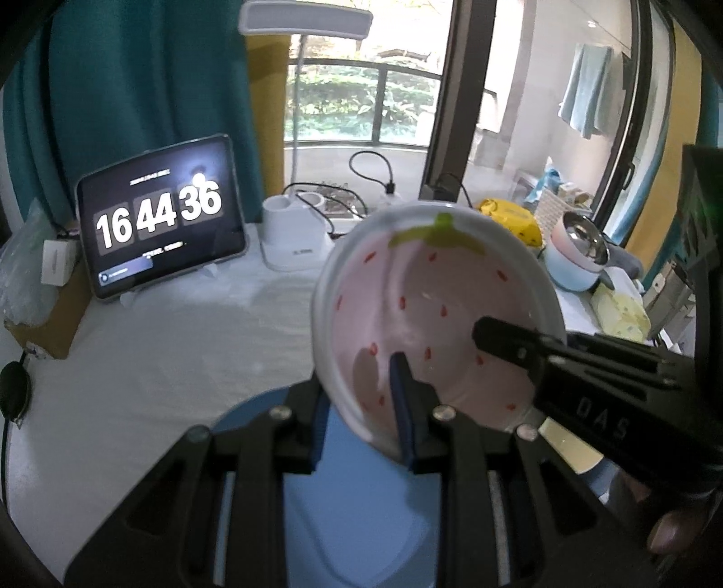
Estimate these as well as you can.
**Is the spot at (302, 271) less than 20 cm out from the lens? (Y/N)**
N

**What's farther from the viewpoint: the spot at (309, 161) or the spot at (466, 213)?**
The spot at (309, 161), I'd say.

**Is the gap between the camera and the spot at (420, 292) smaller than 7 cm? (Y/N)**
N

**what is distance of the spot at (453, 81) to the camera**
Close to 42.1 cm.

**Can you measure the spot at (466, 213) to the spot at (302, 271)?**
~27.1 cm

**Is the spot at (301, 257) at a shallower depth than the spot at (154, 462)? (Y/N)**
N

**Please give distance of the spot at (420, 292) from the spot at (453, 81).**
Straight line: 52.9 cm.

**what is distance between the spot at (154, 462) and the spot at (309, 161)**
About 185.1 cm, straight-line.

